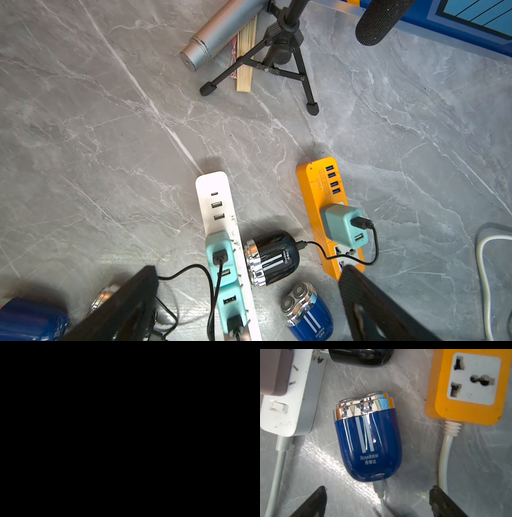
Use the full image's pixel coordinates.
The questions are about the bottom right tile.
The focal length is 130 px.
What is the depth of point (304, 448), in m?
0.147
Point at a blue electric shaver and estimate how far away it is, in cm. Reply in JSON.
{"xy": [368, 442], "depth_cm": 10.6}
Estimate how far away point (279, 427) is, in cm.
12.2
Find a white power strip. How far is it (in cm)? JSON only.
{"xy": [293, 410], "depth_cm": 12.1}
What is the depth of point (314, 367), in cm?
12.8
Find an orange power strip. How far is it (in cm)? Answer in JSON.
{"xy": [463, 402], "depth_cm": 9.9}
